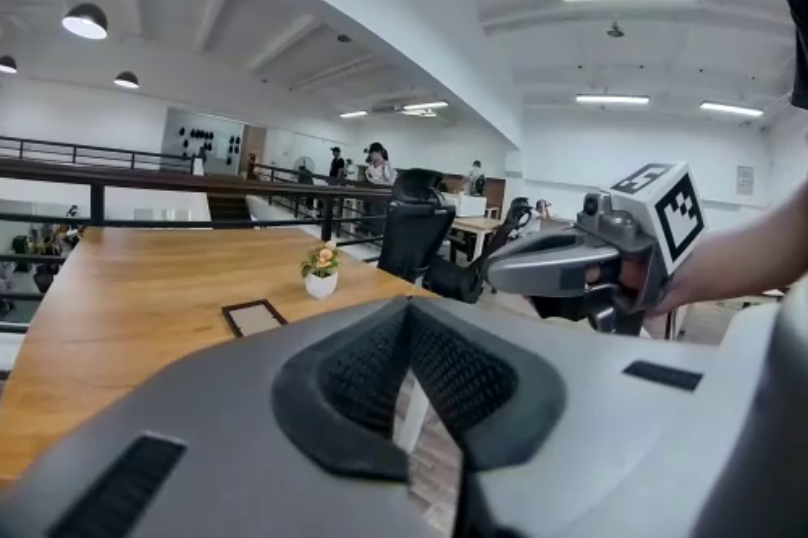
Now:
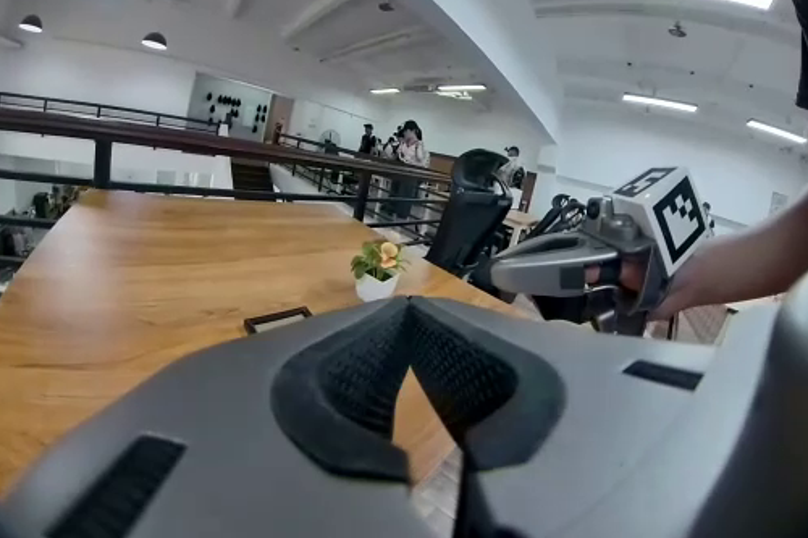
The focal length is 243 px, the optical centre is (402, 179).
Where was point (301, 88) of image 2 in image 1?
[272, 117]
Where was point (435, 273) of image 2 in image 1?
[381, 276]
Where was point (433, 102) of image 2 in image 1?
[401, 121]
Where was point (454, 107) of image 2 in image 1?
[421, 124]
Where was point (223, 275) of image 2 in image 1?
[208, 283]
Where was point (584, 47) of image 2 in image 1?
[534, 57]
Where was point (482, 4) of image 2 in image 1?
[428, 30]
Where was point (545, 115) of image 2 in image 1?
[504, 124]
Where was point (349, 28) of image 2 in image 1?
[314, 57]
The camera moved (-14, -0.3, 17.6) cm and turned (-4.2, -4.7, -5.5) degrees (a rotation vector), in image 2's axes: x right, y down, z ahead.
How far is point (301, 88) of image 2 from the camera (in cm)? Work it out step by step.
Match in image 1: (272, 117)
Lens distortion: too large to triangulate
Depth by eye ≈ 551.3 cm
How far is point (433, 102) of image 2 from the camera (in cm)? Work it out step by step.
Match in image 1: (401, 121)
Lens distortion: small
Without the rotation = (401, 121) rotated by (4.2, 4.7, 5.5) degrees = (428, 103)
Disparity in x = 428 - 433 = -5 px, too small to triangulate
Depth by eye ≈ 577.8 cm
